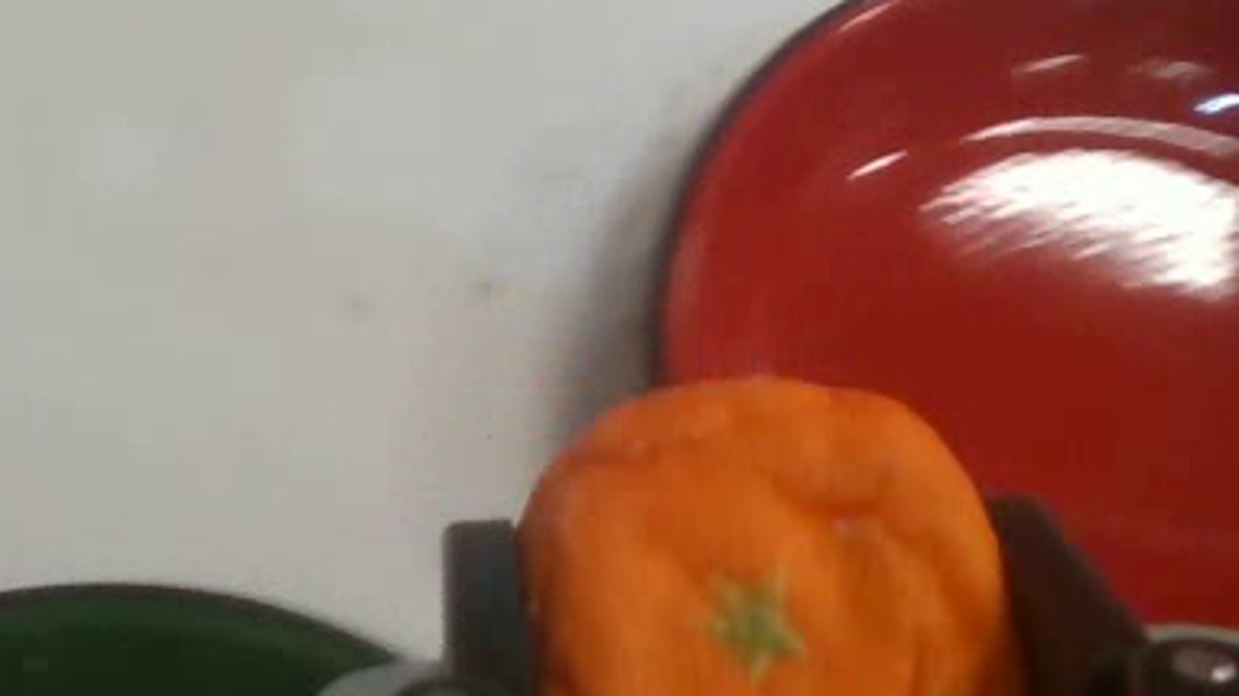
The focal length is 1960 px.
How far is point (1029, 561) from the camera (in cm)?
16.7
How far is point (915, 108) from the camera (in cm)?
46.4
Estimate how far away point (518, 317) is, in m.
0.441
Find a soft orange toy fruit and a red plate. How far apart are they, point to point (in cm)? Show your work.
Soft orange toy fruit: at (765, 593), depth ≈ 16.2 cm
Red plate: at (1084, 200), depth ≈ 46.5 cm
Offset across the image ≈ 14.0 cm
Depth offset = 46.5 - 16.2 = 30.3 cm
Total distance = sqrt(offset across the image^2 + depth offset^2) = sqrt(14.0^2 + 30.3^2) = 33.4 cm
